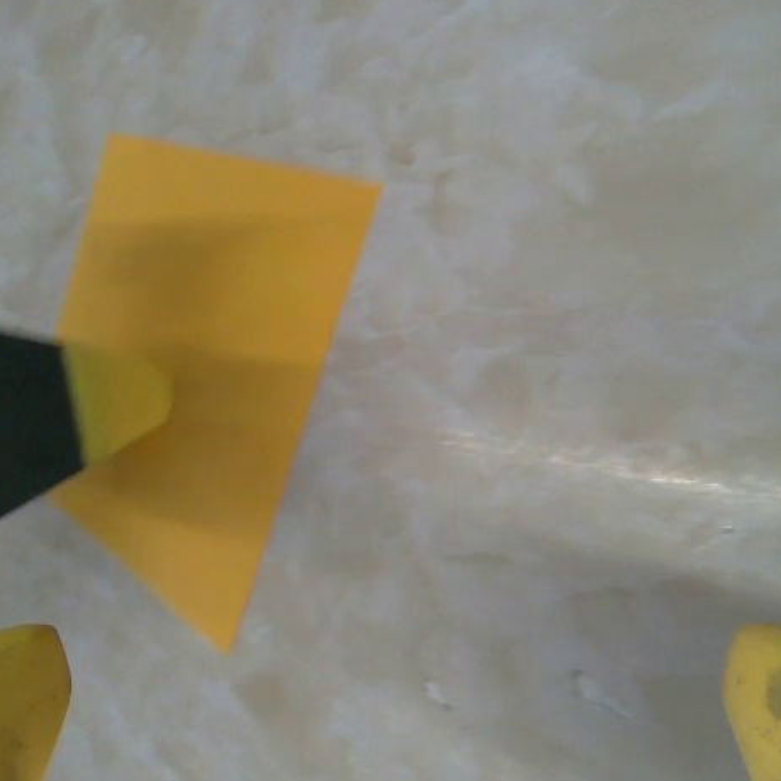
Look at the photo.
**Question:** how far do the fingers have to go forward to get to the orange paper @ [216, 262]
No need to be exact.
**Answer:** About 225 mm.

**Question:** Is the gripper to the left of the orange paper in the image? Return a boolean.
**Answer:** False

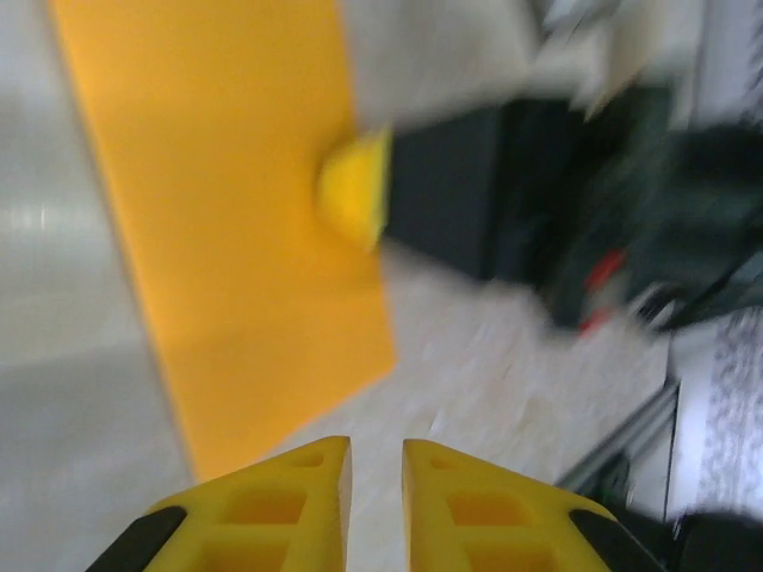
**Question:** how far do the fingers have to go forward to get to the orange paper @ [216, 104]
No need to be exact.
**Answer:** About 86 mm.

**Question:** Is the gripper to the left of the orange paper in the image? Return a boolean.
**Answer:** False

